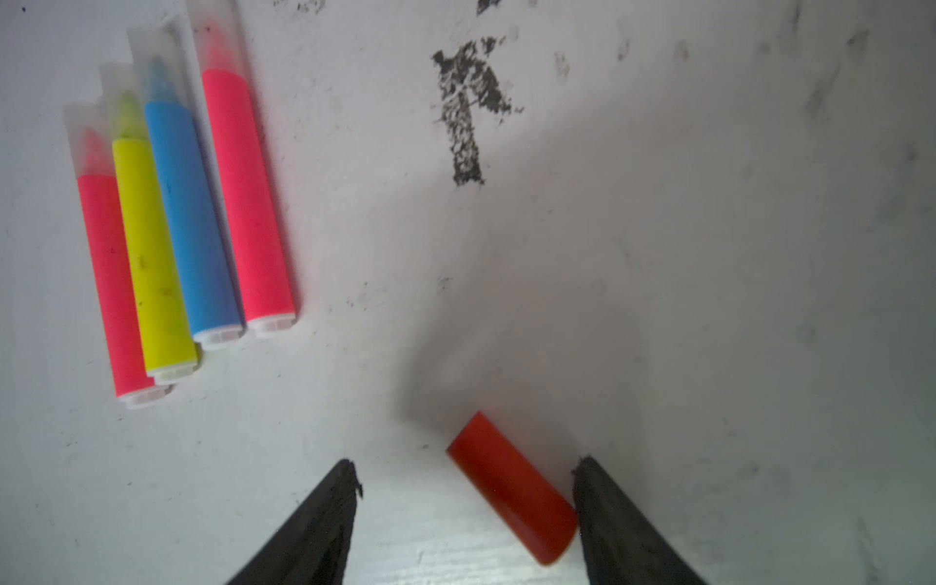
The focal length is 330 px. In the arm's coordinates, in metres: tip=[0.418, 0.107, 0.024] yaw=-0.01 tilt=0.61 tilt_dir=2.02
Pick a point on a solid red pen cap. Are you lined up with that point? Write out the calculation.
Solid red pen cap: pixel (511, 489)
Going straight down, the gripper lands at: (470, 463)
Offset right in the image ≈ 0.012 m
Offset up in the image ≈ -0.006 m
Image right, in the arm's axes = (cos(yaw), sin(yaw)) = (cos(-0.01), sin(-0.01)) = (1.000, -0.010)
Image up, in the arm's axes = (-sin(yaw), cos(yaw)) = (0.010, 1.000)
Move = offset right × image right + offset up × image up = 0.012 × (1.000, -0.010) + (-0.006) × (0.010, 1.000) = (0.012, -0.006) m
New position = tip + move = (0.418, 0.107) + (0.012, -0.006) = (0.430, 0.101) m
Distance to move = √(0.012² + (-0.006)²) = 0.013 m
Lined up (within 0.02 m)? 0.013 < 0.02, so yes
